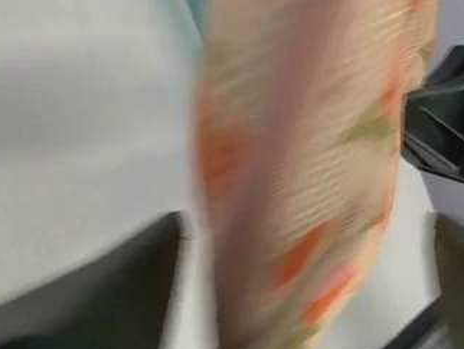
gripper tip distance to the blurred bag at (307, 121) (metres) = 0.050
